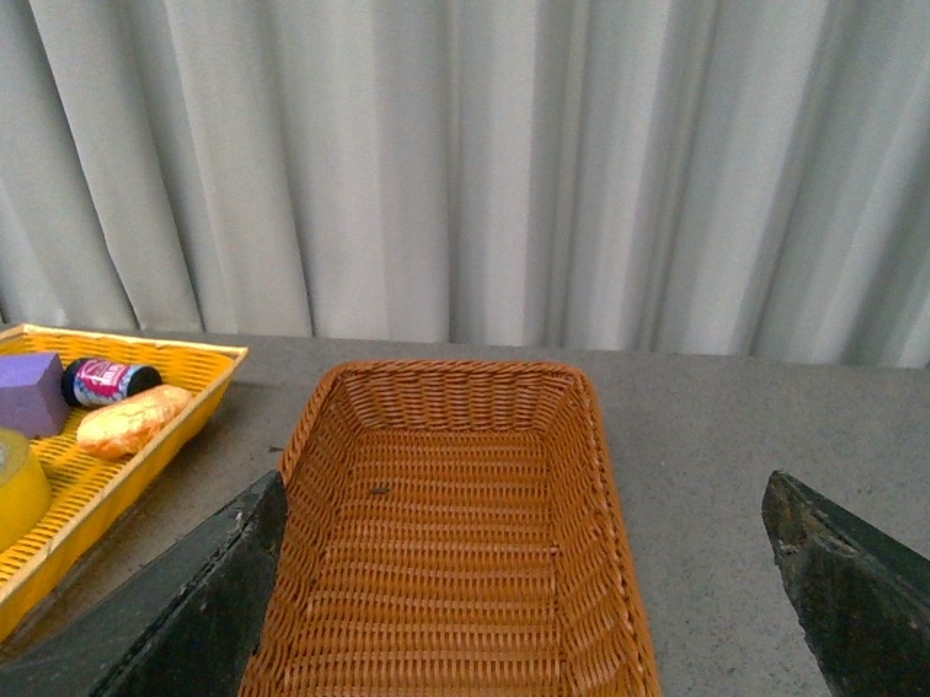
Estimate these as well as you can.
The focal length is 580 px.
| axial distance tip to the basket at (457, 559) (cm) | 20.7 |
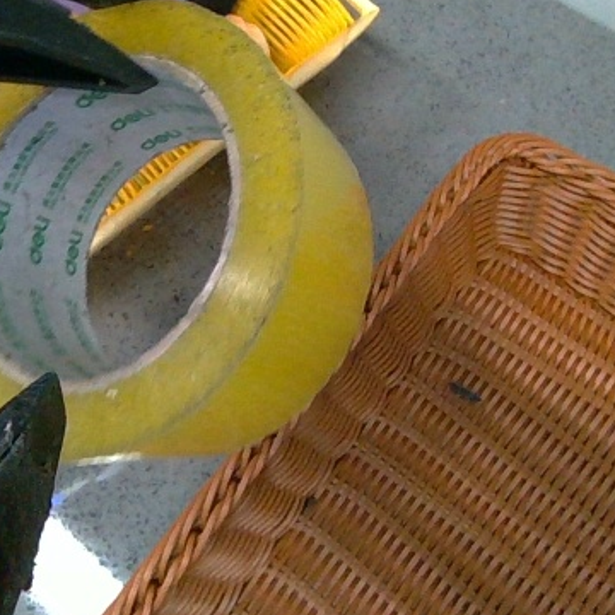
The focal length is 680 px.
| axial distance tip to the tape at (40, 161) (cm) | 9.7 |
